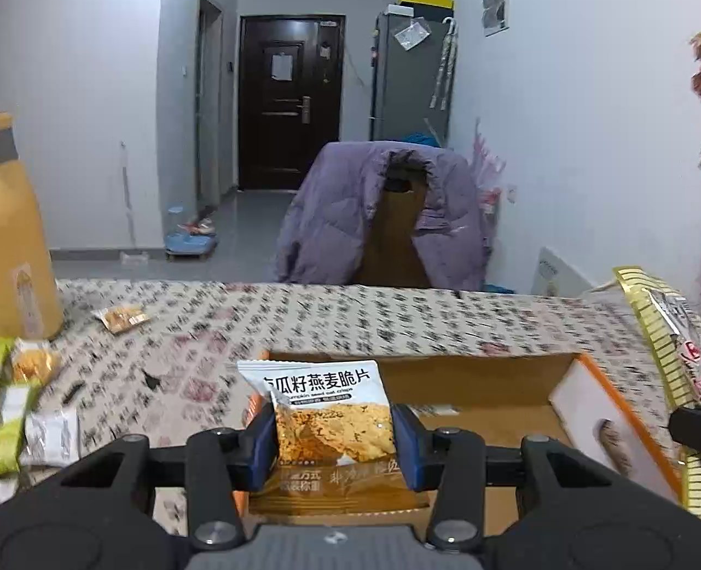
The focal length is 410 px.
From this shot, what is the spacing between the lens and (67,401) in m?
0.35

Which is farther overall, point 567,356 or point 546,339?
point 546,339

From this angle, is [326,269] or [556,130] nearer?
[326,269]

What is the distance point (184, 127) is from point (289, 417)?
3201mm

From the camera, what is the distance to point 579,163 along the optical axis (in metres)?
1.24

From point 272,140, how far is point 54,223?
261.4 centimetres

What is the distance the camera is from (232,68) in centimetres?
388.6

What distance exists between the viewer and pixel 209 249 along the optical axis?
8.711 feet

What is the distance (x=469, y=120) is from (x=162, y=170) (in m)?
2.01

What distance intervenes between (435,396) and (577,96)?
1.37m

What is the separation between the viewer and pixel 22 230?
14.93 inches

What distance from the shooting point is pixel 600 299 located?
688 millimetres

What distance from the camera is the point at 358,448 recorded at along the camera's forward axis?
127 mm

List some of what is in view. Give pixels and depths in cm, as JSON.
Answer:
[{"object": "open orange cardboard box", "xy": [614, 414], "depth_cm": 30.9}, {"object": "orange-and-white oat crisp packet", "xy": [330, 430], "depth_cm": 13.1}, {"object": "tall yellow bottle", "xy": [1, 233], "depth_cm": 35.2}, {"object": "purple jacket", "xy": [329, 218], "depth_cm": 112.2}]

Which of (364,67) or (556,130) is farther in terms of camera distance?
(364,67)

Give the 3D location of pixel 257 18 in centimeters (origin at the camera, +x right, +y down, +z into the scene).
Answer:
(-99.1, -296.7, 375.8)

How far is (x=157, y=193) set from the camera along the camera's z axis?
2423 mm

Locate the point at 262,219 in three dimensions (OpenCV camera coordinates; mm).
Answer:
(-770, -587, 3545)
